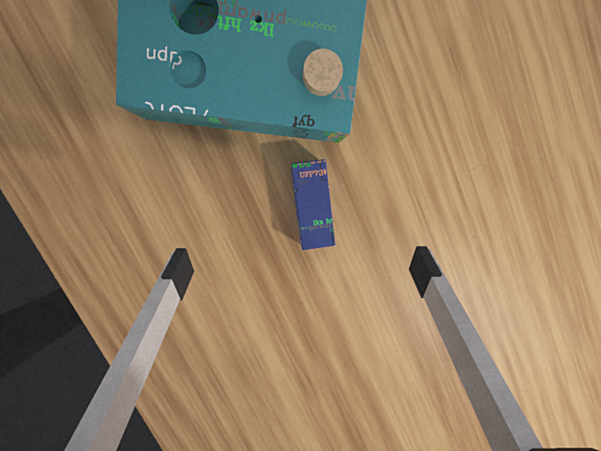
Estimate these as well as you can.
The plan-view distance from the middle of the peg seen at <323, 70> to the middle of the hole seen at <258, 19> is 4.8 cm.
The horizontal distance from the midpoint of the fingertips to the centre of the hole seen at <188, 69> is 12.0 cm.
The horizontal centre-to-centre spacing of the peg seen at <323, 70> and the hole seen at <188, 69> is 7.9 cm.
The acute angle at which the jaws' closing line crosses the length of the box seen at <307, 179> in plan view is 83 degrees.
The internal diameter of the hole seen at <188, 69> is 2.1 cm.
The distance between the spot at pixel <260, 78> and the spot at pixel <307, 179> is 6.9 cm.
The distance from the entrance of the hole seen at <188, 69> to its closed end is 0.3 cm.
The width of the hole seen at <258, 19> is 0.4 cm.
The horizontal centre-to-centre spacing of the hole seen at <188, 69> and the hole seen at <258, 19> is 5.0 cm.
